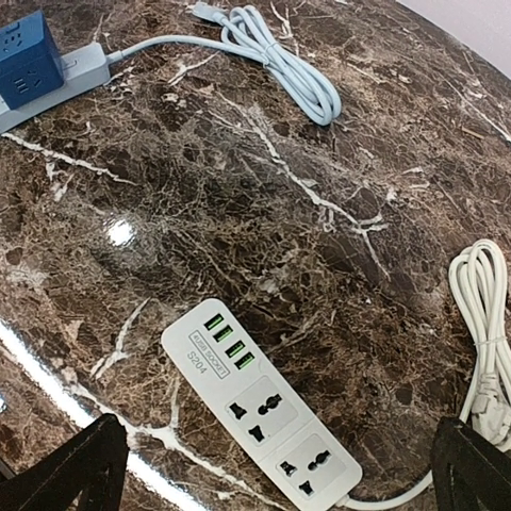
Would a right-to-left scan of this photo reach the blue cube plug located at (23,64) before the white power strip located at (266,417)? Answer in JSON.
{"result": "no"}
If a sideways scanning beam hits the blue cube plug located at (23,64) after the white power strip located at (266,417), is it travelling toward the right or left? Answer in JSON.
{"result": "left"}
